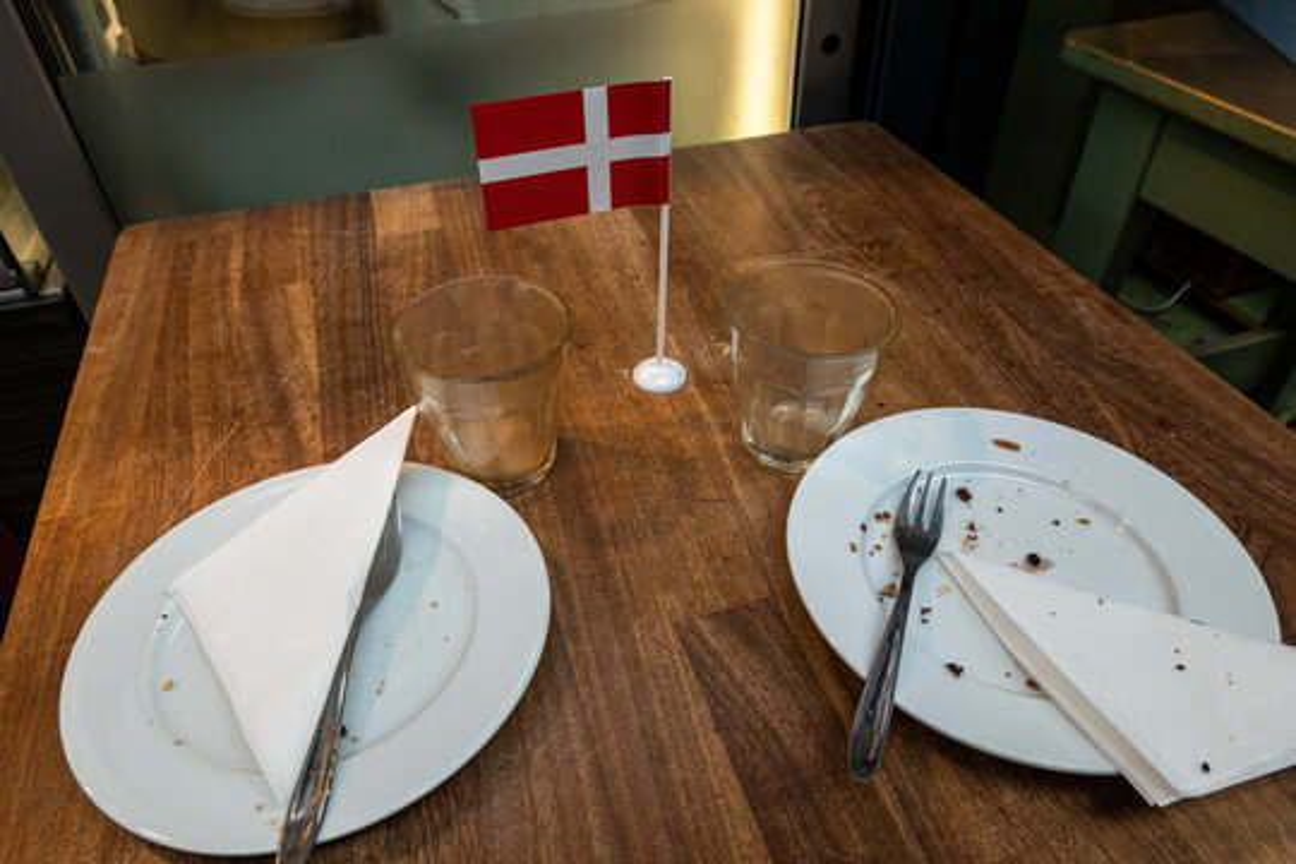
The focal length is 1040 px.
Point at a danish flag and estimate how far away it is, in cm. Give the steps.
Position in the image: (572, 152)
Edge pixels: (478, 171), (668, 133)
Span in the image = √((668 - 478)² + (171 - 133)²) = 194 px
Physical span ≈ 10.7 cm
Depth = focal length × physical span / span in the image = 1040 × 10.7 / 194 = 57.4 cm
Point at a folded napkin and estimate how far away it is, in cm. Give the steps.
Position in the image: (291, 601)
Edge pixels: (243, 735), (411, 409)
Span in the image = √((411 - 243)² + (735 - 409)²) = 367 px
Physical span ≈ 16.4 cm
Depth = focal length × physical span / span in the image = 1040 × 16.4 / 367 = 46.5 cm
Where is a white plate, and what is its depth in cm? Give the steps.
Position in the image: (1014, 524)
Edge pixels: (788, 543), (1263, 582)
Span in the image = √((1263 - 788)² + (582 - 543)²) = 477 px
Physical span ≈ 23.5 cm
Depth = focal length × physical span / span in the image = 1040 × 23.5 / 477 = 51.2 cm
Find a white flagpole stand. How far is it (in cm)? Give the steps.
Position in the image: (661, 363)
Edge pixels: (661, 392), (663, 205)
Span in the image = √((663 - 661)² + (392 - 205)²) = 187 px
Physical span ≈ 11.5 cm
Depth = focal length × physical span / span in the image = 1040 × 11.5 / 187 = 64.0 cm
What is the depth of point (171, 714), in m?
0.44
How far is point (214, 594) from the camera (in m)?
0.47
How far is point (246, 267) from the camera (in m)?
0.75
